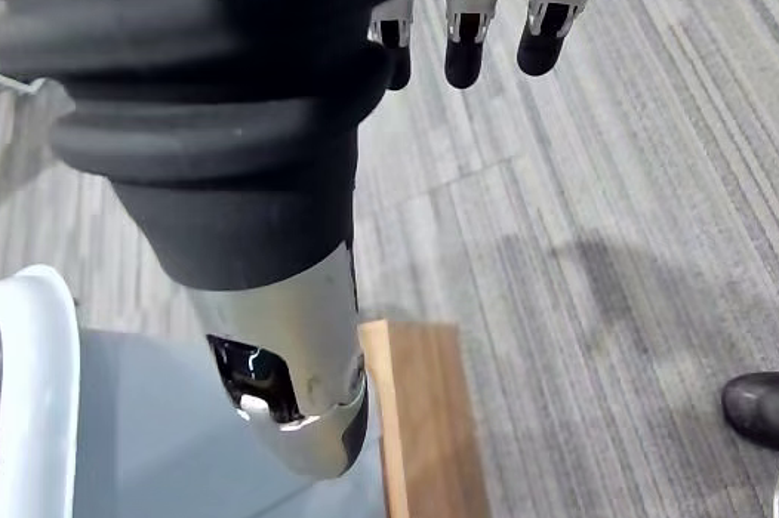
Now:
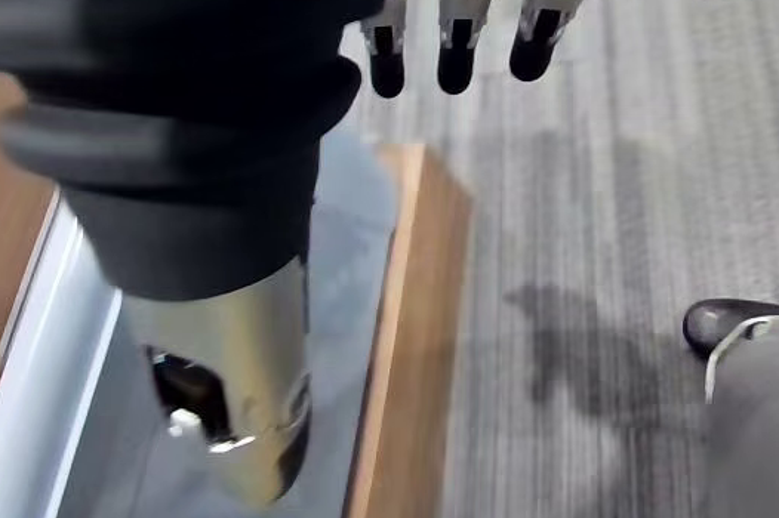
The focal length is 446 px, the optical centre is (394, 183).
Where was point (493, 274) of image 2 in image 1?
[503, 406]
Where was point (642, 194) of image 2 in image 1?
[621, 286]
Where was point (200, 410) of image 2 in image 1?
on the gripper
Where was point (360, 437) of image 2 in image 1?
out of view
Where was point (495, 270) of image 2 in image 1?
[503, 400]
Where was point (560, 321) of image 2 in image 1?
[585, 446]
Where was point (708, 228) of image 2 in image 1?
[698, 310]
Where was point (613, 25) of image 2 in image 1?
[537, 112]
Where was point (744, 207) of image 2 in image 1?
[725, 280]
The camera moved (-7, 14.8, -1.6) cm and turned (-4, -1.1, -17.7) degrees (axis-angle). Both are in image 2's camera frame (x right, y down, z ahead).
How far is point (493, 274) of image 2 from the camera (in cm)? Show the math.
Same point in image 1: (503, 406)
Lens distortion: small
Corrected for the turn = (503, 406) rotated by (4, 1.1, 17.7) degrees = (442, 392)
Shift in y = 392 - 274 = 118 px
Pixels from centre = 392 - 183 = 209 px
Depth = (focal length * move down - pixels from centre * move ahead) / shift = (446 * 14.8 - 209 * (-1.6)) / 118 = (6600.8 - (-334.4)) / 118 = 6935.2 / 118 = 58.8 cm
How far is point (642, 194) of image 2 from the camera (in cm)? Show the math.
Same point in image 1: (621, 286)
Lens distortion: small
Corrected for the turn = (621, 286) rotated by (4, 1.1, 17.7) degrees = (590, 319)
Shift in y = 319 - 194 = 125 px
Pixels from centre = 319 - 183 = 136 px
Depth = (focal length * move down - pixels from centre * move ahead) / shift = (446 * 14.8 - 136 * (-1.6)) / 125 = (6600.8 - (-217.6)) / 125 = 6818.4 / 125 = 54.5 cm
